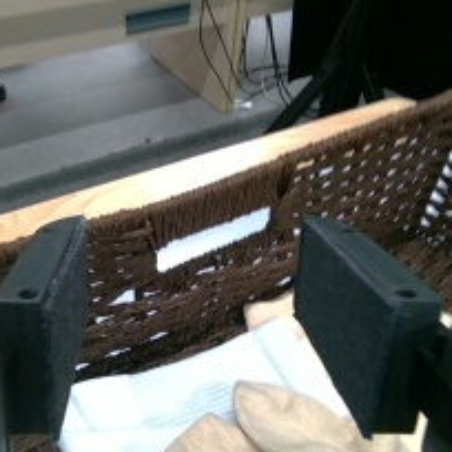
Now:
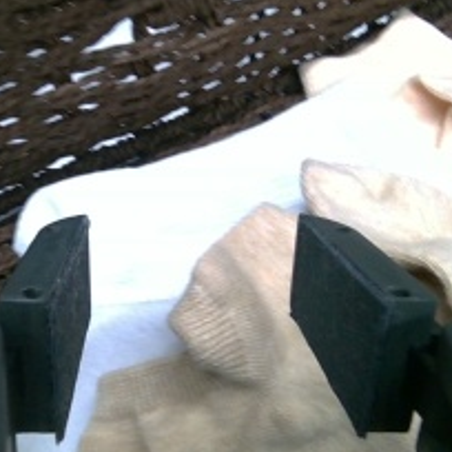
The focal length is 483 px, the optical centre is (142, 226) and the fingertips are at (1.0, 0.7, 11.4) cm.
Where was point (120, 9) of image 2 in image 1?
[129, 285]
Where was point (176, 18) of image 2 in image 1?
[161, 286]
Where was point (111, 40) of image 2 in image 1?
[122, 299]
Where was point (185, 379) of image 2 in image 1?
out of view
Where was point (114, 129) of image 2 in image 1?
[117, 346]
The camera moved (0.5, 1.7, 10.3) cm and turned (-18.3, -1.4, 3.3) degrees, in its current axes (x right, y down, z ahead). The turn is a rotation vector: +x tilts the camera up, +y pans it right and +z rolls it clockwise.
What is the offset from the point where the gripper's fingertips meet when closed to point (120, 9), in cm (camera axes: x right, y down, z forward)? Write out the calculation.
Match in image 1: (129, 285)
Lens distortion: small
With the camera's turn undone = (129, 285) rotated by (18.3, 1.4, -3.3) degrees = (140, 130)
Shift in y = 130 - 9 = 121 px
Pixels from centre = 130 - 226 = -96 px
Depth = (focal length * move down - pixels from centre * move ahead) / shift = (483 * 1.7 - (-96) * 10.3) / 121 = (821.1 - (-988.8)) / 121 = 1809.9 / 121 = 15.0 cm
Right of the camera = (x - centre x) * depth / focal length = (120 - 142) * 15.0 / 483 = -0.7 cm
Down from the camera = (y - centre y) * depth / focal length = (9 - 226) * 15.0 / 483 = -6.7 cm
Offset = (right, down, depth) - fingertips = (-0.7, -6.7, 15.0) - (1.0, 0.7, 11.4) = (-1.7, -7.4, 3.6) cm
If I closed now, would that point be between the fingertips? no
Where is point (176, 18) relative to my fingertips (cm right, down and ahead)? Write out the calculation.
Match in image 1: (161, 286)
Lens distortion: small
With the camera's turn undone = (161, 286) rotated by (18.3, 1.4, -3.3) degrees = (172, 129)
Shift in y = 129 - 18 = 111 px
Pixels from centre = 129 - 226 = -97 px
Depth = (focal length * move down - pixels from centre * move ahead) / shift = (483 * 1.7 - (-97) * 10.3) / 111 = (821.1 - (-999.1)) / 111 = 1820.2 / 111 = 16.4 cm
Right of the camera = (x - centre x) * depth / focal length = (176 - 142) * 16.4 / 483 = 1.2 cm
Down from the camera = (y - centre y) * depth / focal length = (18 - 226) * 16.4 / 483 = -7.1 cm
Offset = (right, down, depth) - fingertips = (1.2, -7.1, 16.4) - (1.0, 0.7, 11.4) = (0.2, -7.8, 5.0) cm
If I closed now, would that point be between the fingertips? no
